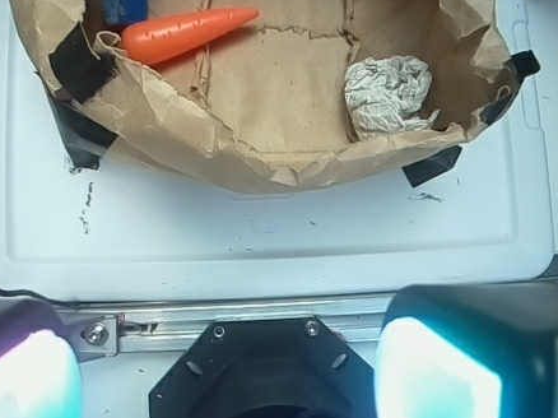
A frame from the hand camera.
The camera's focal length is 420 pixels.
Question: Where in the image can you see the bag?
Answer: column 209, row 139

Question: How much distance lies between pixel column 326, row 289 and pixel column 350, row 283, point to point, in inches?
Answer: 0.7 in

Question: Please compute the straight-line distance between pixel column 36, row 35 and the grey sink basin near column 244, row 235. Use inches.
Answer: not found

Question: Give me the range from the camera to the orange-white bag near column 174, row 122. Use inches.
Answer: orange-white bag not visible

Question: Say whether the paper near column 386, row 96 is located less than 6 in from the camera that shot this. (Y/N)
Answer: N

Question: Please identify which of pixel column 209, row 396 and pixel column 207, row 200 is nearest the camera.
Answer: pixel column 209, row 396

